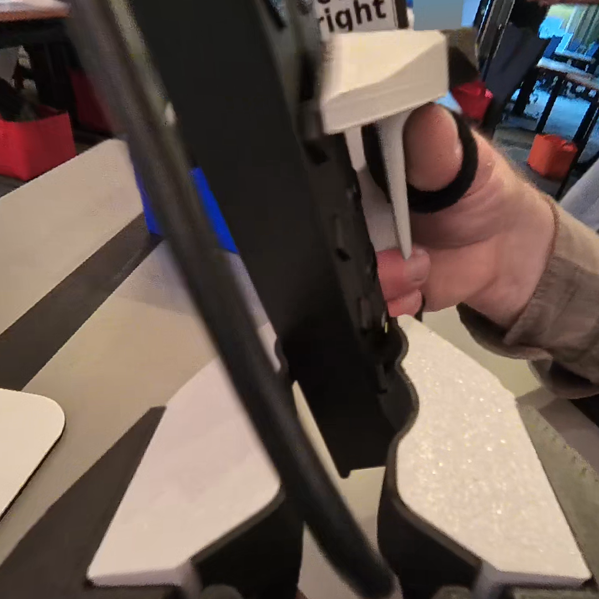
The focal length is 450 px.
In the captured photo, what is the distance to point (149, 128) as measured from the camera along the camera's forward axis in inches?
2.31

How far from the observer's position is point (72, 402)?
0.32 m

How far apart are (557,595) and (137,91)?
0.271ft

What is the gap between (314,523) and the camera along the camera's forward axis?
0.208 feet

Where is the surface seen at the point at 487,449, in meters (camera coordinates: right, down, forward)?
(0.035, 0.028, 0.076)

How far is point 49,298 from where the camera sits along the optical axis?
0.41 meters

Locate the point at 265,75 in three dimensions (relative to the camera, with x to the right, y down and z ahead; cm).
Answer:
(-0.5, -3.4, 7.6)

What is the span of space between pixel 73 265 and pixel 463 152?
41.4 cm

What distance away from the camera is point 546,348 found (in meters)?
0.29

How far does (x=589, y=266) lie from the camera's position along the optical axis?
0.27 m

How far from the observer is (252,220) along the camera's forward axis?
0.09 m

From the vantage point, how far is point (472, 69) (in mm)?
150

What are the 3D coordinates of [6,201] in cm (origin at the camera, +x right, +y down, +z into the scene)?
(-32.1, -10.1, 55.2)

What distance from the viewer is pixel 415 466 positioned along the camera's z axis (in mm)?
73
